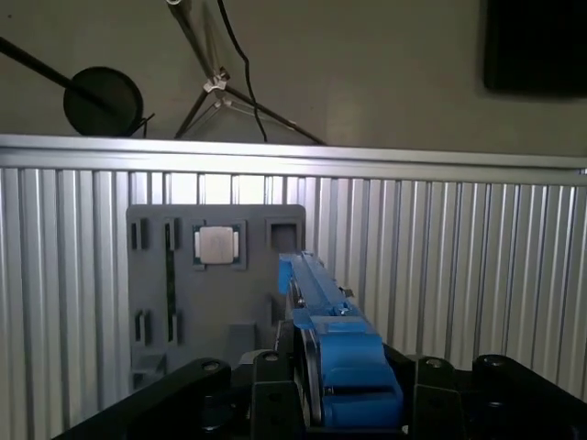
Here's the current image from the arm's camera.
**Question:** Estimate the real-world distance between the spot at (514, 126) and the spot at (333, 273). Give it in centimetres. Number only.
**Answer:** 124

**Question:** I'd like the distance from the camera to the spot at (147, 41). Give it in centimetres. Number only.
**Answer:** 120

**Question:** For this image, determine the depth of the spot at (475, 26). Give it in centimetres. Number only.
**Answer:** 131

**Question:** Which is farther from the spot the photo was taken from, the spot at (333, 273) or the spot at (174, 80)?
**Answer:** spot at (174, 80)

